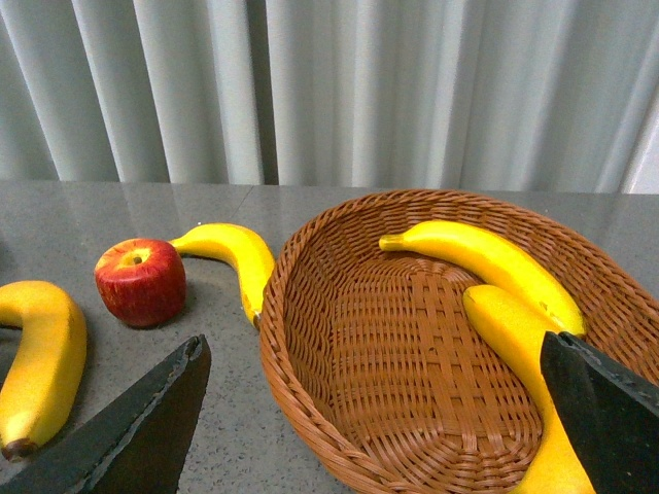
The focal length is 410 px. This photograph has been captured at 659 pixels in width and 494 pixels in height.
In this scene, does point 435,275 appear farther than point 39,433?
Yes

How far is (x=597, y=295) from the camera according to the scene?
30.9 cm

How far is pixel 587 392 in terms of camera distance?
8.4 centimetres

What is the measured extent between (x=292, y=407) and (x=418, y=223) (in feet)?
0.879

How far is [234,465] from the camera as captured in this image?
0.789 ft

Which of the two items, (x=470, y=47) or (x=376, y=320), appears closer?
(x=376, y=320)

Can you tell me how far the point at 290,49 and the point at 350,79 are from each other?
0.091m

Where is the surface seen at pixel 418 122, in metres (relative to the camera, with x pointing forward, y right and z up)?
(0.609, 0.131, 0.192)

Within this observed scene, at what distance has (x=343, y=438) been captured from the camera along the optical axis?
0.603ft

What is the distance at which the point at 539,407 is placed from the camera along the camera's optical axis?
246 mm

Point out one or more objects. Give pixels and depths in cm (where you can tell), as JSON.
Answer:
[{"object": "basket", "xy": [308, 392]}, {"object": "curtain", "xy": [360, 93], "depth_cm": 57.4}]

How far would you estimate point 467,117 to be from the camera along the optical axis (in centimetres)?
59.8

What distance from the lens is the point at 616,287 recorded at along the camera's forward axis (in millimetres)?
296

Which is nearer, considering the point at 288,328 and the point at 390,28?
the point at 288,328

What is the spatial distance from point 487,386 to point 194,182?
0.549m

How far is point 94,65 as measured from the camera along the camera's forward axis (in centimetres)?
56.8

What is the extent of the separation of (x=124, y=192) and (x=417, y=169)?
0.450 m

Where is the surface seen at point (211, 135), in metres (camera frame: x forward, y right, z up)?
(0.656, -0.190, 0.187)
